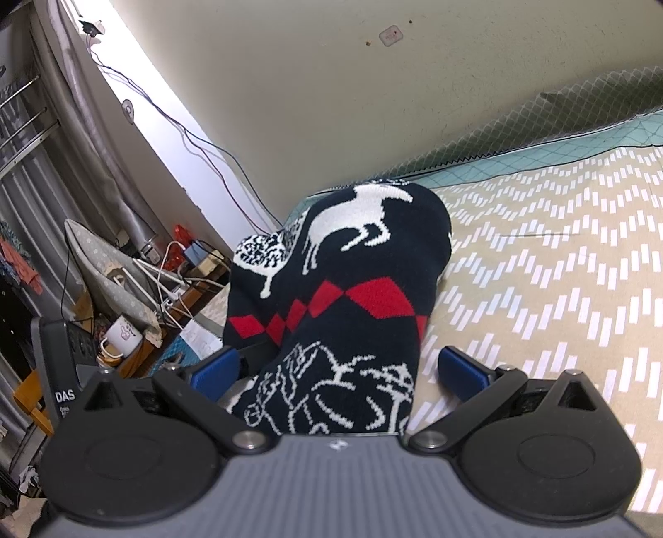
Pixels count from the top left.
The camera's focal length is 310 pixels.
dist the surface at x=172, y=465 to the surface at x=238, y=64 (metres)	0.686
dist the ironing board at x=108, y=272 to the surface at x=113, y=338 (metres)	0.167
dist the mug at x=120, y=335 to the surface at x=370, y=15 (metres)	0.846
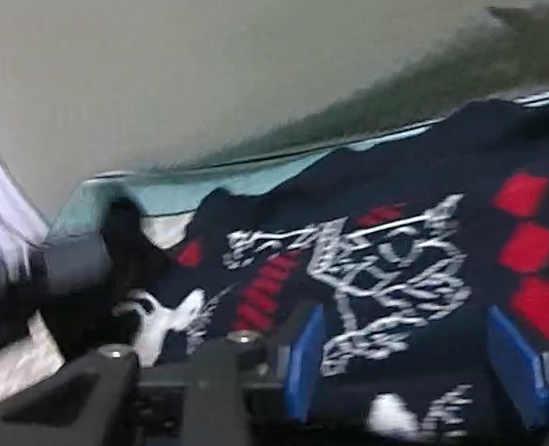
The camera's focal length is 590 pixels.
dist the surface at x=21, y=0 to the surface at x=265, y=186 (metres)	0.362
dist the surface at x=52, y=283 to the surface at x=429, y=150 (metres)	0.221
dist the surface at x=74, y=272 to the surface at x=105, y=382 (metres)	0.155
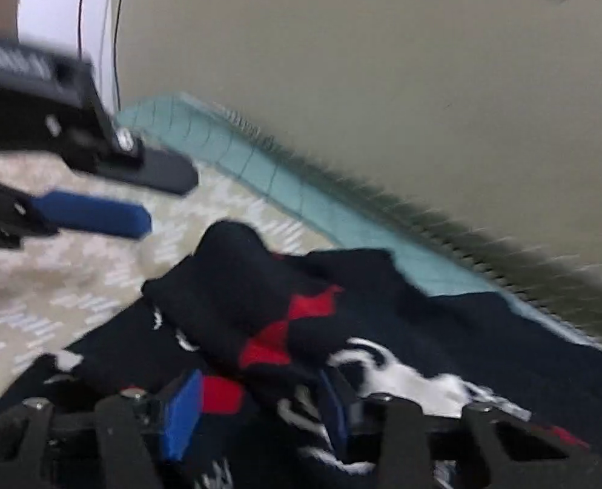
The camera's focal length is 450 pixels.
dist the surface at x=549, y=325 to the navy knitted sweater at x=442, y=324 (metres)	0.092
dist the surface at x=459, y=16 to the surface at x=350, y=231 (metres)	0.179
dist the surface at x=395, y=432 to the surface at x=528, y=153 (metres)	0.268
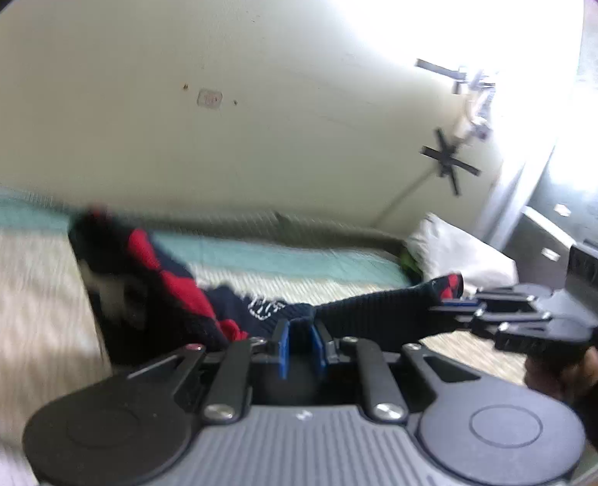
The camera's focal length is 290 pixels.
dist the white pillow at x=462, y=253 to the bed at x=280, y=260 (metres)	0.351
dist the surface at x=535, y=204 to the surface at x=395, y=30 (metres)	0.562
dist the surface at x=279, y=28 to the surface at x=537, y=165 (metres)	0.708
